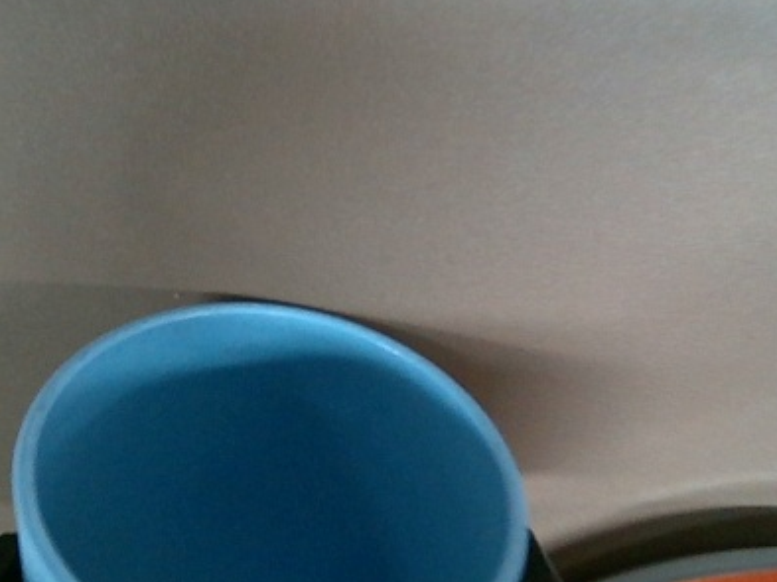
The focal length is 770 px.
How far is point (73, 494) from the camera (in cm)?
13.9
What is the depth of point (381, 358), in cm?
14.5
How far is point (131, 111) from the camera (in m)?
0.13
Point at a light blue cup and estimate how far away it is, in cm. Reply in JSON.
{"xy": [271, 517], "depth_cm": 16.3}
